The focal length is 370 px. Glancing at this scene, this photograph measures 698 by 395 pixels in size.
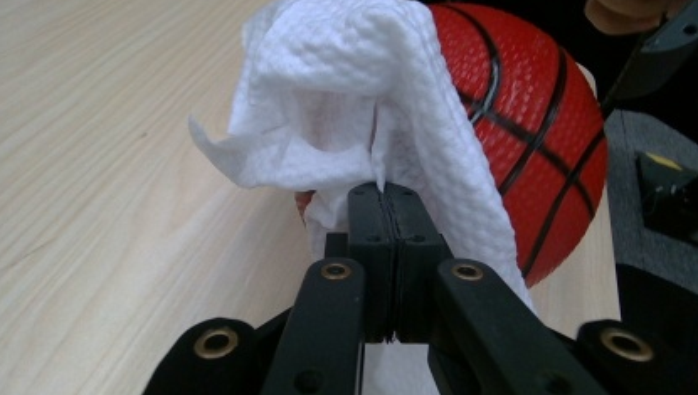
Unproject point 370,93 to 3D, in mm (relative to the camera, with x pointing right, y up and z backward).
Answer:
(6, 29, -103)

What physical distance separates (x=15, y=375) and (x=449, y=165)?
19.3cm

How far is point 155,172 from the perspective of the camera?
0.720 ft

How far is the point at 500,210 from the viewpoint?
0.096 meters

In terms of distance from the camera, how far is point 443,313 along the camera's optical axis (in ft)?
0.231

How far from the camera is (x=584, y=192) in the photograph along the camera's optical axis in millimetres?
137

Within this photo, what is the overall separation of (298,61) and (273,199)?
0.125 metres

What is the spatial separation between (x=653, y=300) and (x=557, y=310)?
155 mm

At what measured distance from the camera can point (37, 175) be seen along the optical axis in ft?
0.686

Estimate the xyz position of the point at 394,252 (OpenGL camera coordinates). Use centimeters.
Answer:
(1.0, -1.3, -8.3)

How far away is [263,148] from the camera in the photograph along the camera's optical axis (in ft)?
0.404

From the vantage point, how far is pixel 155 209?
0.205m

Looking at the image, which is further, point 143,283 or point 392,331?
point 143,283

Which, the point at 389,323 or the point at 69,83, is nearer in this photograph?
the point at 389,323

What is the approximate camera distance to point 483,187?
9.5cm

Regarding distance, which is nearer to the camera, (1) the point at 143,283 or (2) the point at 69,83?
(1) the point at 143,283

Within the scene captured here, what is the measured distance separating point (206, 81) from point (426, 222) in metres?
0.241
